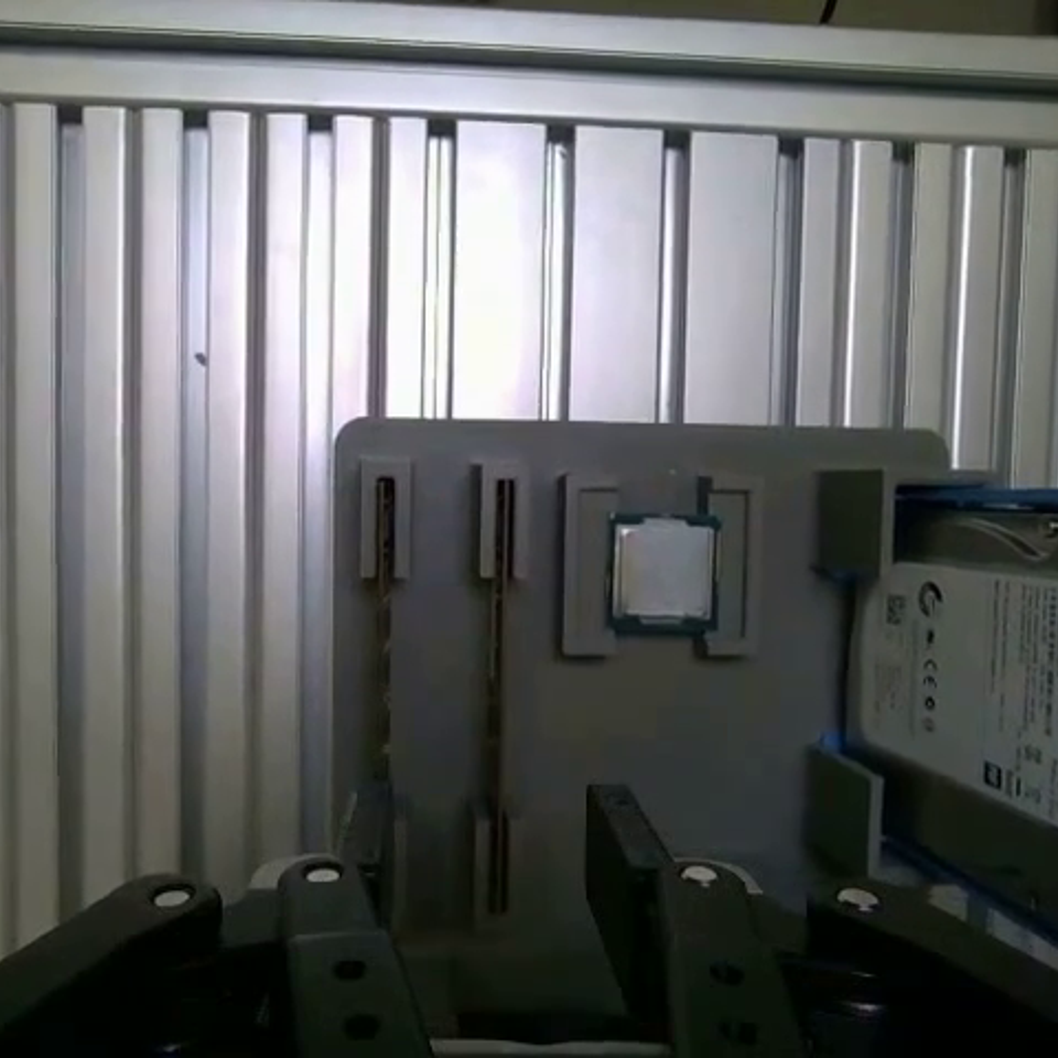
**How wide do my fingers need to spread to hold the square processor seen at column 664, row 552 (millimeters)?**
33 mm

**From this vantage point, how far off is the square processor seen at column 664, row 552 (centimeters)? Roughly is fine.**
27 cm

